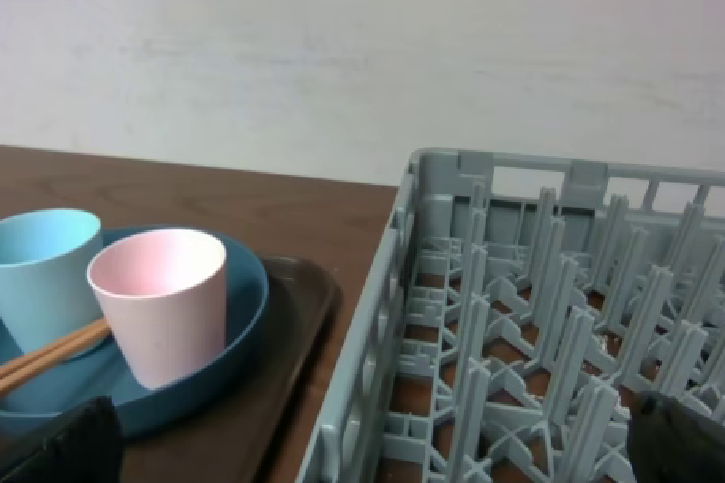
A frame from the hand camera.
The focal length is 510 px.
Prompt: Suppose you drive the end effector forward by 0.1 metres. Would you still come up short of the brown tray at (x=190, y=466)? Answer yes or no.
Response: yes

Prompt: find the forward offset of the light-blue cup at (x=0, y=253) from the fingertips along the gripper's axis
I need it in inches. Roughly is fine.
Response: 9 inches

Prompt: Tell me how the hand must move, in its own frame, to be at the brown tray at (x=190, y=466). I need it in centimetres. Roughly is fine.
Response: left: 10 centimetres, down: 15 centimetres, forward: 13 centimetres

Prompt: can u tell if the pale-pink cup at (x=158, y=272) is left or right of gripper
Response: left

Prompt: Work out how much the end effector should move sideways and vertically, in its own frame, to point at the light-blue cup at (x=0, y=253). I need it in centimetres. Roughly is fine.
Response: left: 23 centimetres, down: 6 centimetres

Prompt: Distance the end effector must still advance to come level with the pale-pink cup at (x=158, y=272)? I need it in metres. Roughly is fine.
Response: 0.22 metres

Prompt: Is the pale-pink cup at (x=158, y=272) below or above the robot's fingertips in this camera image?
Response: above

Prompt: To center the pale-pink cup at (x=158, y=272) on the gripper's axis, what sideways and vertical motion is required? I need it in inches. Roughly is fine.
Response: left: 5 inches, down: 3 inches

